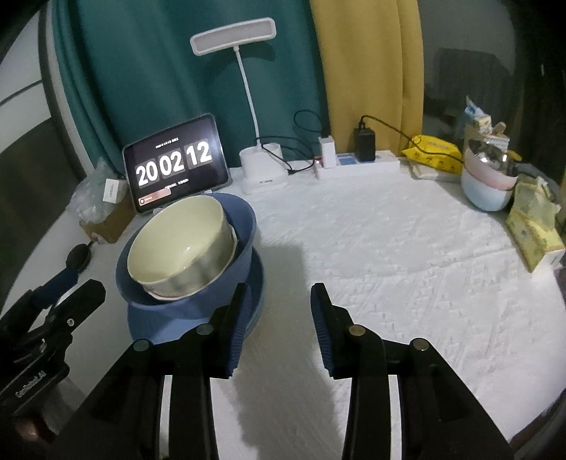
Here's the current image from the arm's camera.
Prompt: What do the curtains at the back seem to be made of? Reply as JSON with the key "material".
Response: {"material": "fabric"}

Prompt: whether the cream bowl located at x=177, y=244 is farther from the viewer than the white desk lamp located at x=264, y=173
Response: No

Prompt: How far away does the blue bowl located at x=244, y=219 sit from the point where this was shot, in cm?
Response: 21.9 centimetres

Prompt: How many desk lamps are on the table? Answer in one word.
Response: One

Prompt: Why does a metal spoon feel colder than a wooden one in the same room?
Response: Metal conducts heat away from your hand faster than wood does.

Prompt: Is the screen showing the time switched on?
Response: Yes, it's lit up.

